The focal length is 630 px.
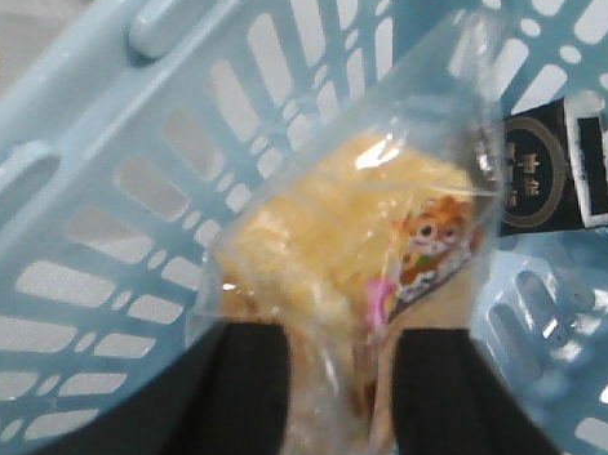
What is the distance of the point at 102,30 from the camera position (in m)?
0.156

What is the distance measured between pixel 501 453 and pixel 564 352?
0.811 feet

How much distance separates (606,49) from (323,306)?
0.542ft

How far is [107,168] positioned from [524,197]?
174 mm

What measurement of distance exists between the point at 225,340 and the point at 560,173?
0.616ft

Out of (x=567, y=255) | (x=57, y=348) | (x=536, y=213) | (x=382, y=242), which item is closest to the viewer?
(x=382, y=242)

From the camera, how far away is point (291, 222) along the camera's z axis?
14.2 centimetres

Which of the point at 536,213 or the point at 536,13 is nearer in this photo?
the point at 536,13

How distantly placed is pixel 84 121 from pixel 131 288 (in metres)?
0.089

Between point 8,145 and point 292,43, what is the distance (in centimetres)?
9.8

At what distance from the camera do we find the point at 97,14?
6.14 inches

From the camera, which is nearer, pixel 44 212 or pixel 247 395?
pixel 247 395

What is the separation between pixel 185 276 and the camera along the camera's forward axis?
0.898ft

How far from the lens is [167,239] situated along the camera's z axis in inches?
9.28

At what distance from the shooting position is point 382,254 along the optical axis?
0.135 m

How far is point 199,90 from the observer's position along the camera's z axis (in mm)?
188

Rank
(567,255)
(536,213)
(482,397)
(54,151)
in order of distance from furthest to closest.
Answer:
(567,255) > (536,213) > (54,151) > (482,397)

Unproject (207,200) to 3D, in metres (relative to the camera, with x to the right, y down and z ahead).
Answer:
(-0.036, -0.010, 0.241)

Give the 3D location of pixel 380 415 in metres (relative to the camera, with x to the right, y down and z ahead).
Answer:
(0.017, 0.041, 0.137)

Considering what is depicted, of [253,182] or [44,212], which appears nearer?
[44,212]

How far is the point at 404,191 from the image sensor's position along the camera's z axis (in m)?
0.140

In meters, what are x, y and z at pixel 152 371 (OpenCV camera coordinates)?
(-0.074, 0.071, 0.320)

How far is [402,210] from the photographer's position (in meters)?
0.138
